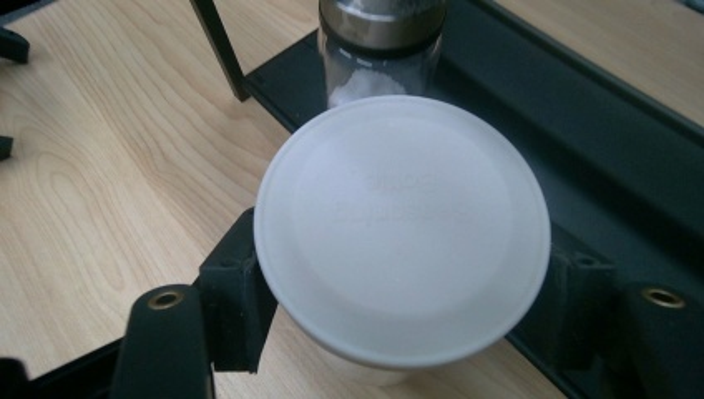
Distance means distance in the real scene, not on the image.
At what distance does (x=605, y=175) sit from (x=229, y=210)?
0.26 metres

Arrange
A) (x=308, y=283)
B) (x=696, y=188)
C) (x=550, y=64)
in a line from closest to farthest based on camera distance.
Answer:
1. (x=308, y=283)
2. (x=696, y=188)
3. (x=550, y=64)

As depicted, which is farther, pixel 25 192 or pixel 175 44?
pixel 175 44

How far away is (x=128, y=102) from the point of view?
0.955 ft

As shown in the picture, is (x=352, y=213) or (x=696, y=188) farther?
(x=696, y=188)

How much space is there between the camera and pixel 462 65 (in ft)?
0.96

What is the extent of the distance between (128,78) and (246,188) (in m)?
0.15

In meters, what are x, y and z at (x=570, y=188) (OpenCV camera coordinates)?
(0.148, -0.008, 0.243)

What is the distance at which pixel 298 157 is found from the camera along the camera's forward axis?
0.08m

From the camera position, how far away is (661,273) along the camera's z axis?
0.22 meters

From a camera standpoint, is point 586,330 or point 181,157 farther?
point 181,157

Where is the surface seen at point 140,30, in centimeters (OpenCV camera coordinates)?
(-19.1, -15.3, 32.5)

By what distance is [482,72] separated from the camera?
289mm

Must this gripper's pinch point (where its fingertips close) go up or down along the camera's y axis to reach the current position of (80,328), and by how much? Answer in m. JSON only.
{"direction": "down", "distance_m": 0.072}

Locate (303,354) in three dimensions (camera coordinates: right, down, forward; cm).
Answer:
(-2.9, 9.1, 21.2)

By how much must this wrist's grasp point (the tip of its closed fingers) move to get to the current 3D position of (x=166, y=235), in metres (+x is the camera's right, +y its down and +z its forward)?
(-0.134, 0.017, 0.131)

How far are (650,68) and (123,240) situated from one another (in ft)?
1.43

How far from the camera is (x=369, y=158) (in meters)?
0.07

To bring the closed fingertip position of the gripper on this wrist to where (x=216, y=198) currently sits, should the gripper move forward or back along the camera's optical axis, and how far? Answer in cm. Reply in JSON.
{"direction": "forward", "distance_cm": 14.2}

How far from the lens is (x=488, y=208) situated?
0.227 ft

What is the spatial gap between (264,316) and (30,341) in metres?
0.23

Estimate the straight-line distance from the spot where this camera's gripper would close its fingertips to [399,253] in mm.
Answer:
47

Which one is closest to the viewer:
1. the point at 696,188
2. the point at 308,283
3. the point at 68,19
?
the point at 308,283

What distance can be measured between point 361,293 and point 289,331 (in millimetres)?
171

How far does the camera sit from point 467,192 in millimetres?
71

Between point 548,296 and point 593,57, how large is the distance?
32.3 centimetres

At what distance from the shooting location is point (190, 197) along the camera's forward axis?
0.839 ft
